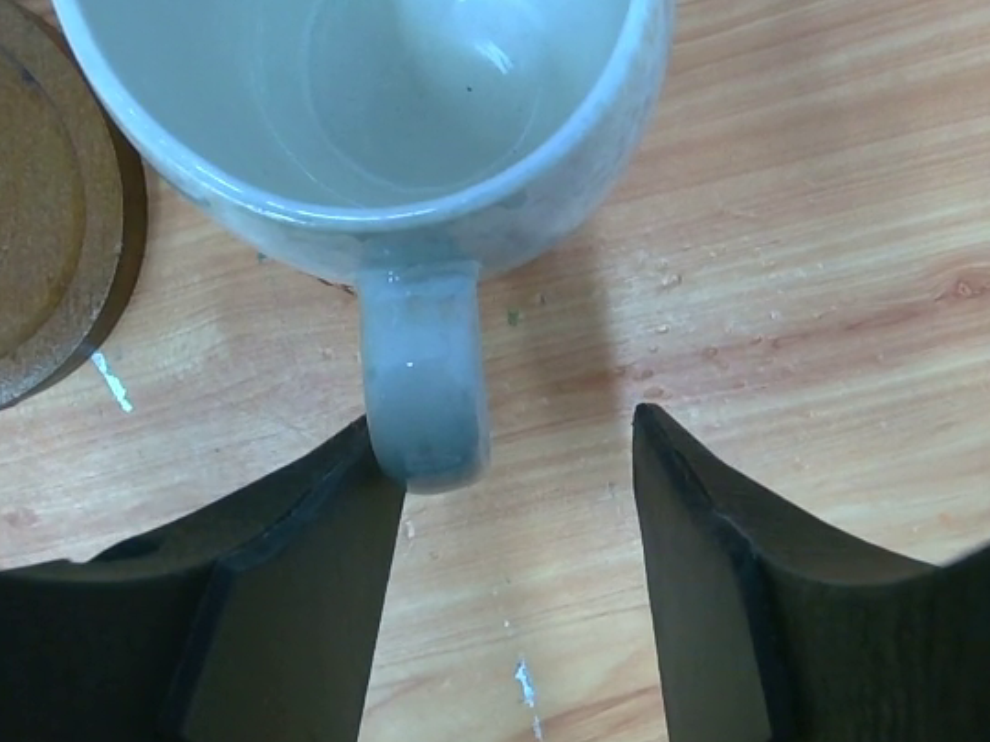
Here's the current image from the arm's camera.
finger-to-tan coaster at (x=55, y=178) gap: 13 centimeters.
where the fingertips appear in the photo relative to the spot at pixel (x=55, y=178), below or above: Below.
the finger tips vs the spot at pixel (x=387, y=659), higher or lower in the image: Higher.
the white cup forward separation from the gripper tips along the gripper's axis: 8 centimeters.
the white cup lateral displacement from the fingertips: 3 centimeters left.
